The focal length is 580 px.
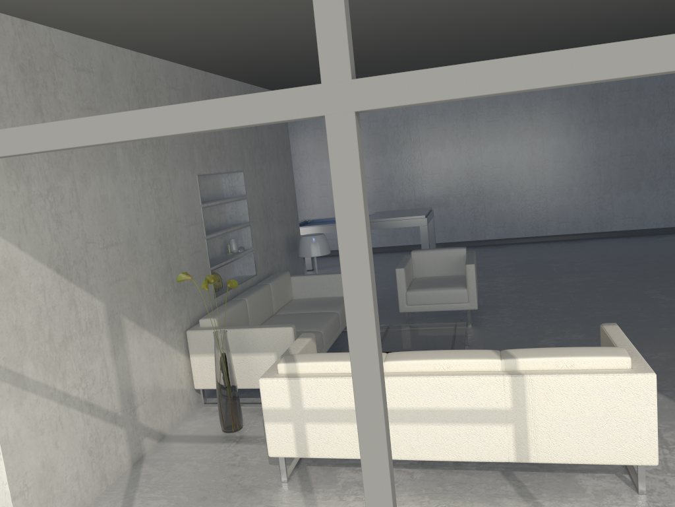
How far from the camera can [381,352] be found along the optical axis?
101cm

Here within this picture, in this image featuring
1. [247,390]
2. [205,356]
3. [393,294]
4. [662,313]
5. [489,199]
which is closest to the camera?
[205,356]

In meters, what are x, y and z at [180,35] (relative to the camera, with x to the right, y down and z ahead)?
(-0.94, -1.31, 3.51)

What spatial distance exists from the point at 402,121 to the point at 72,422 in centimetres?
802

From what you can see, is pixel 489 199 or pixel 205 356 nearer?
pixel 205 356

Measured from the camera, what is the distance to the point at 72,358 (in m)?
3.05

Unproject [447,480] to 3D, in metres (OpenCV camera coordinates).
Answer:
(0.56, 1.16, 2.98)

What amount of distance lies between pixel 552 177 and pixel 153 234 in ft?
24.6

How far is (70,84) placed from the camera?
3181mm

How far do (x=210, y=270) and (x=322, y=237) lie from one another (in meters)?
1.79

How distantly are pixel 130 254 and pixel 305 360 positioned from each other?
1.37 m

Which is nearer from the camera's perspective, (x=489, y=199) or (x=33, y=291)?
(x=33, y=291)

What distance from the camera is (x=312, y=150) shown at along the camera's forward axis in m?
10.4

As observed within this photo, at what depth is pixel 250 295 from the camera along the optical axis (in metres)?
4.83

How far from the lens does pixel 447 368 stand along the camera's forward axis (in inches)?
112

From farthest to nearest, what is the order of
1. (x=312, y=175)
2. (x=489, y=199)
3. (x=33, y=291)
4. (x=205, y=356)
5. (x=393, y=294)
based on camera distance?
(x=312, y=175) > (x=489, y=199) > (x=393, y=294) > (x=205, y=356) > (x=33, y=291)

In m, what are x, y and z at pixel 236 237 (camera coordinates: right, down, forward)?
(-0.96, -0.15, 5.54)

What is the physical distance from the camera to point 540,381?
8.85ft

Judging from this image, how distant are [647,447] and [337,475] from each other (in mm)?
1520

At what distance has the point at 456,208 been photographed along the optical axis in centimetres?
1002

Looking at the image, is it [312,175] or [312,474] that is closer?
[312,474]

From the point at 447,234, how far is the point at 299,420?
7517 mm

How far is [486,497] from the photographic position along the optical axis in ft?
9.19
